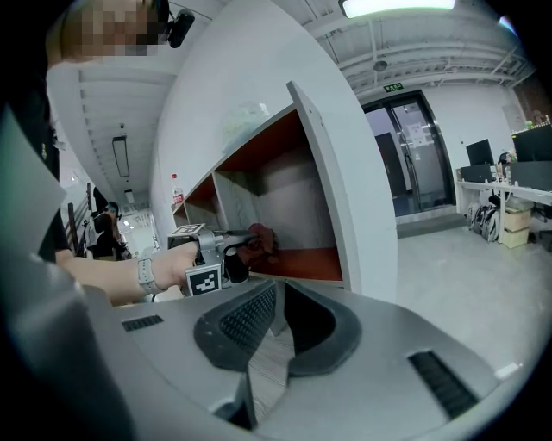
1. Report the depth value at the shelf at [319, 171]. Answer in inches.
6.6 inches.
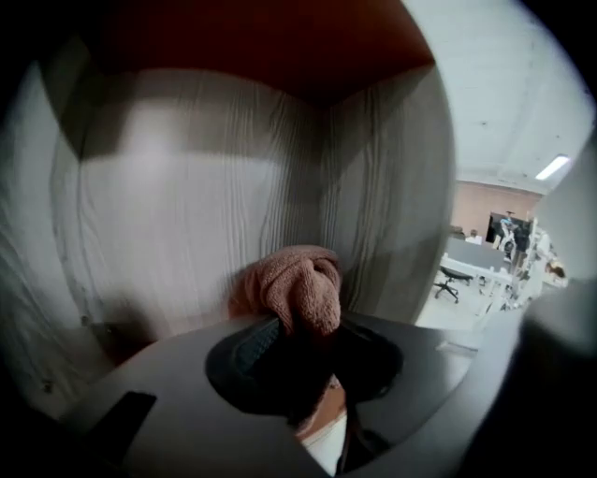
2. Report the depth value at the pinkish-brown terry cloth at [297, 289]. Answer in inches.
3.4 inches.
